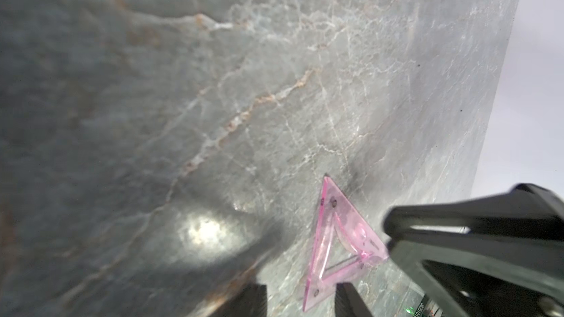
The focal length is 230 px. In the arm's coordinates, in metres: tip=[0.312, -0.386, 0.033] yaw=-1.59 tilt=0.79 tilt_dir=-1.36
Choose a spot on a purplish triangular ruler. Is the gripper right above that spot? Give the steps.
Purplish triangular ruler: pixel (338, 247)
Where the gripper would land: (276, 278)
Offset right in the image ≈ 0.047 m
Offset up in the image ≈ -0.008 m, ignoring height (the point only appears above the landing spot because of the viewpoint)
Image right, in the arm's axes = (cos(yaw), sin(yaw)) = (cos(-1.59), sin(-1.59)) = (-0.019, -1.000)
Image up, in the arm's axes = (-sin(yaw), cos(yaw)) = (1.000, -0.019)
Move = offset right * image right + offset up * image up = 0.047 * (-0.019, -1.000) + (-0.008) * (1.000, -0.019) = (-0.009, -0.047) m
Goal = tip + move = (0.312, -0.386) + (-0.009, -0.047) = (0.303, -0.433) m
Distance to move = sqrt((-0.009)^2 + (-0.047)^2) = 0.048 m
Lined up (within 0.02 m)? 0.048 >= 0.02, so no
